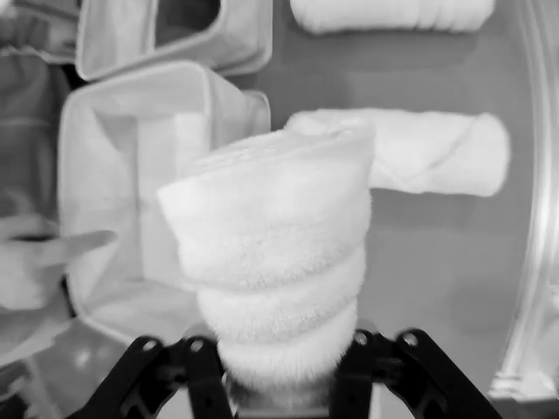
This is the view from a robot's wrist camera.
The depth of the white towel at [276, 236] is 89 mm.
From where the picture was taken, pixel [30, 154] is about 457 mm away.
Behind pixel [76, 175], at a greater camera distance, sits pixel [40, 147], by 137 mm.
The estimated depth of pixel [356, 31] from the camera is 320 mm.
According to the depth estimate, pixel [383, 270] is 349 mm from the camera.
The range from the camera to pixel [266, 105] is 359 mm.
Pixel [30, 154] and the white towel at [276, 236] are 606 mm apart.
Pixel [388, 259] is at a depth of 346 mm.
